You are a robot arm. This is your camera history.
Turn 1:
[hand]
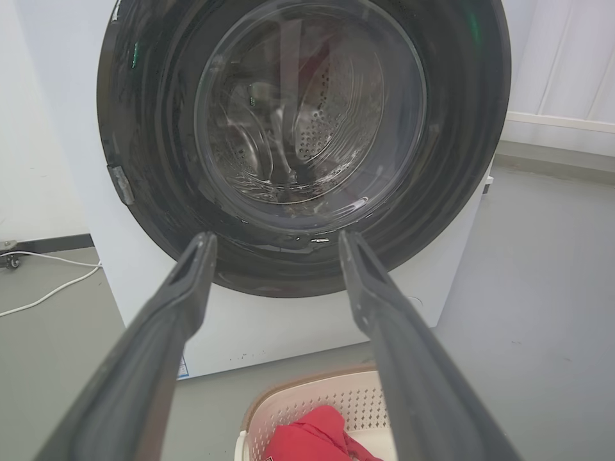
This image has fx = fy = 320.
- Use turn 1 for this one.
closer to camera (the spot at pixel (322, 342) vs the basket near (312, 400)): the basket near (312, 400)
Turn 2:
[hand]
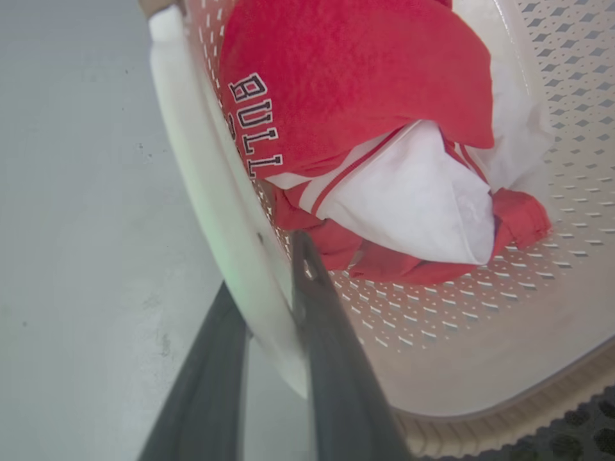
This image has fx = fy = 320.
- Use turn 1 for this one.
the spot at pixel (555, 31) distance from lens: 123.8 cm
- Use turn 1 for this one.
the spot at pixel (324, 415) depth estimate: 48.4 cm
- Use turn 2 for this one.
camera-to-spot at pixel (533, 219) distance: 19.0 cm
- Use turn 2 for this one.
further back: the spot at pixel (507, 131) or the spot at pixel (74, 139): the spot at pixel (507, 131)
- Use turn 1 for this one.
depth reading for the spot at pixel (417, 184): 47.3 cm
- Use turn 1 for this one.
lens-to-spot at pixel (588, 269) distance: 91.4 cm
